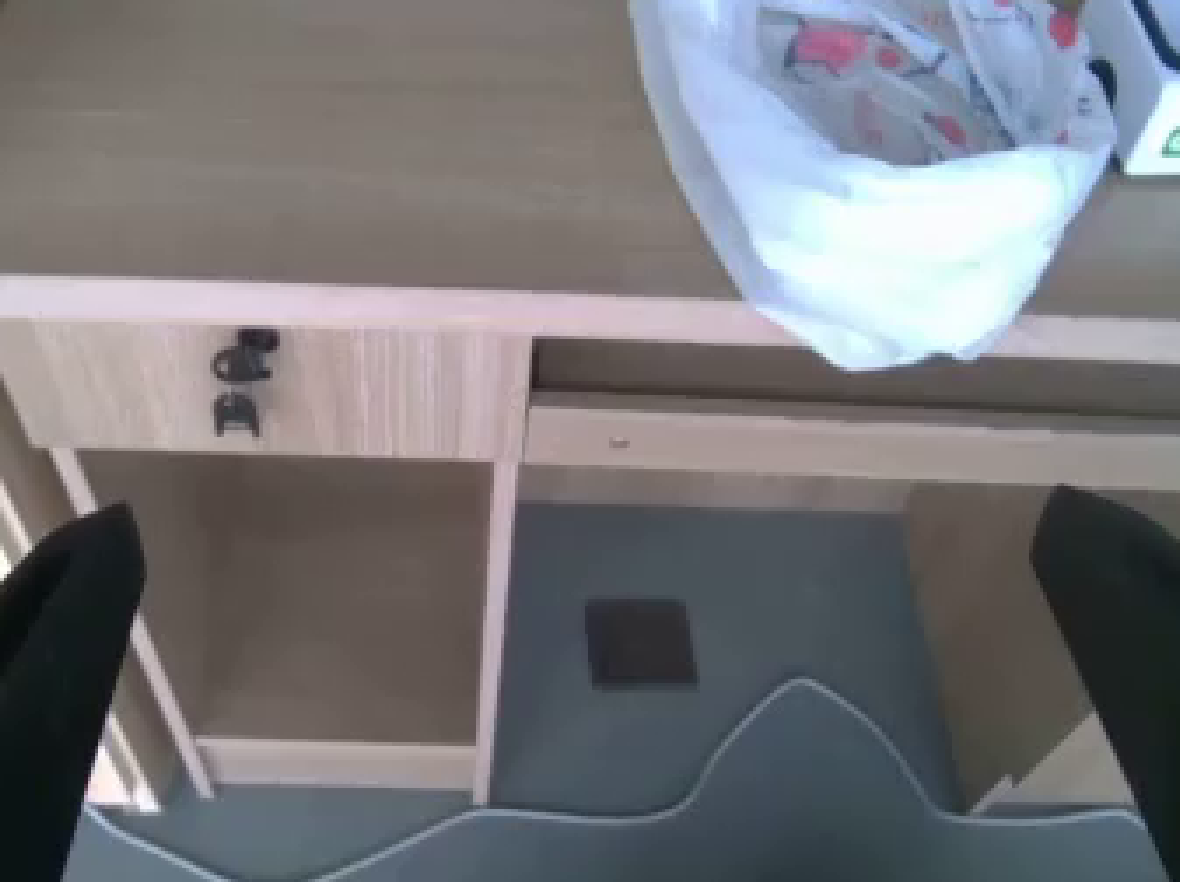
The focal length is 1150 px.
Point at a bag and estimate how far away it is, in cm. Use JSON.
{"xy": [877, 103], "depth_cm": 67.2}
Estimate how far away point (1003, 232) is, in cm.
50.9
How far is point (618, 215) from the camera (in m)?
0.608
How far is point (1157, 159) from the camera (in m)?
0.636
